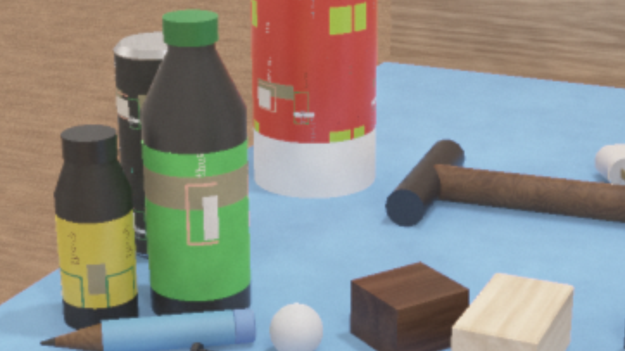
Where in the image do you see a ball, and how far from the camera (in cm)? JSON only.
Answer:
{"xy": [296, 331], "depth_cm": 69.0}

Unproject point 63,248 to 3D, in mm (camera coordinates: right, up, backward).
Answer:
(-136, -40, -725)

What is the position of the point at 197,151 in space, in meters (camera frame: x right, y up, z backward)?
(-0.061, 0.013, -0.708)

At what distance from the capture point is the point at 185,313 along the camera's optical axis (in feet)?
2.43

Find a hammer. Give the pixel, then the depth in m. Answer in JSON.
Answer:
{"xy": [622, 204], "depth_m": 0.868}

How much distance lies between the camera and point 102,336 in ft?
2.29

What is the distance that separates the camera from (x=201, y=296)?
73.7cm

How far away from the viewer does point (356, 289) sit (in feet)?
2.36

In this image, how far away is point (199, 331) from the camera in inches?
27.86

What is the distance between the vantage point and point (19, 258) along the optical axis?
2.88m

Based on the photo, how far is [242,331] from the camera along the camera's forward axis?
2.334 feet

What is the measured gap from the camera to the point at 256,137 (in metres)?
0.94
